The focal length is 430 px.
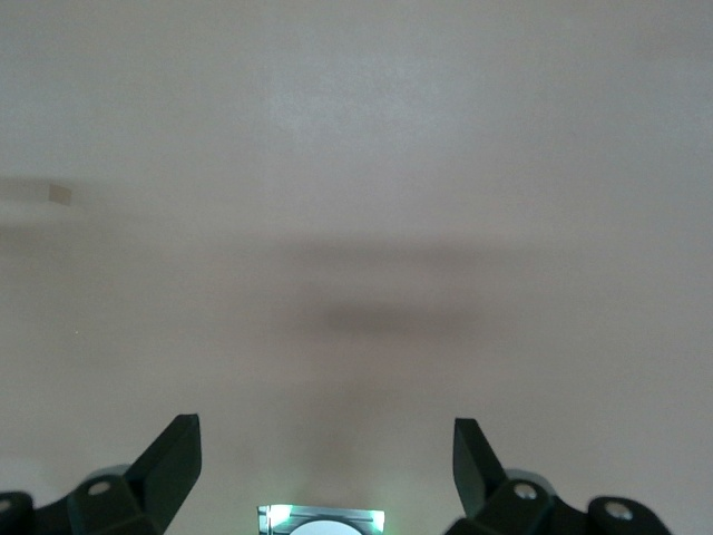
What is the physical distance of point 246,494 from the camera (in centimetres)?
67.0

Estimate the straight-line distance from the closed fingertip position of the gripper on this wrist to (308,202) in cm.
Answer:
42.0

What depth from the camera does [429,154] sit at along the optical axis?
534mm

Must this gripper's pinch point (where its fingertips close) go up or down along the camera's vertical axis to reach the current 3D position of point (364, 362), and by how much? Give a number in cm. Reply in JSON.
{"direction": "down", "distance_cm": 7.2}

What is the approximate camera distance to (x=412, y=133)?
0.528m

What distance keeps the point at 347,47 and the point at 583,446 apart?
2.089ft

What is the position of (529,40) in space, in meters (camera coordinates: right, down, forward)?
(0.199, -0.267, 0.499)

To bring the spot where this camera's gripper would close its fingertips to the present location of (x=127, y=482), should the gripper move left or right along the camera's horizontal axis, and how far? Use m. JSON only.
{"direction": "left", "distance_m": 0.051}

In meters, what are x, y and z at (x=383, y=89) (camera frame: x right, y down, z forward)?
(0.029, -0.216, 0.517)

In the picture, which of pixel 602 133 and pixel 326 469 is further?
pixel 326 469

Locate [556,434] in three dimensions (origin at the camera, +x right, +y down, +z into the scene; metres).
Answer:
(0.287, 0.240, 0.624)

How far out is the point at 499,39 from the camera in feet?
1.638

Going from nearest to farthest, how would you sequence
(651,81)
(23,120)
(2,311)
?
(651,81) < (23,120) < (2,311)

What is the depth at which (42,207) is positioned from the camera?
1.862 feet

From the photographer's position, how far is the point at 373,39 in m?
0.504

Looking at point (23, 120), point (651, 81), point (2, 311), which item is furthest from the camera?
point (2, 311)

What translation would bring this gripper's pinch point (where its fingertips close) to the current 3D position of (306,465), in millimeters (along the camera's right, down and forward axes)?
(-69, 238, 489)

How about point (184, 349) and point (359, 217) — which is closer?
point (359, 217)

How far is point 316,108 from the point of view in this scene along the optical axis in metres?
0.525

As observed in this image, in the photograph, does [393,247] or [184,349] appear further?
[184,349]

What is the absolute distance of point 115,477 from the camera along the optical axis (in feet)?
0.372

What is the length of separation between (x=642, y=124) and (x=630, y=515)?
1.836 ft

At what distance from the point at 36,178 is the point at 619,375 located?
0.832 meters

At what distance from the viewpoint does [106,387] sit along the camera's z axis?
0.631 metres

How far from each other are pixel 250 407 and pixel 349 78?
0.471 meters

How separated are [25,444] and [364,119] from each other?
2.313 ft

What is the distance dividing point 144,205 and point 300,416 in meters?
0.364
